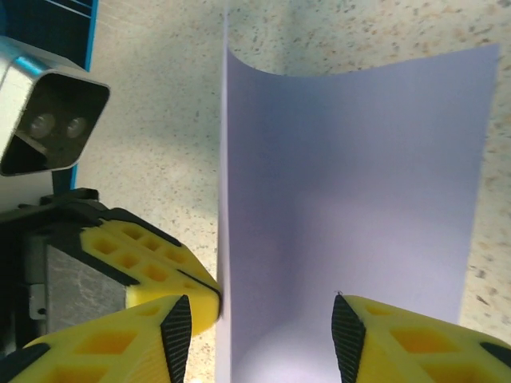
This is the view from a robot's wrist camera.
left or right for the lavender paper sheet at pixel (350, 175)
A) right
B) left
-> A) right
How far ahead along the tool axis is the lavender paper sheet from the TCP?
A) 15.3 centimeters
B) 8.9 centimeters
C) 5.1 centimeters
-> B) 8.9 centimeters
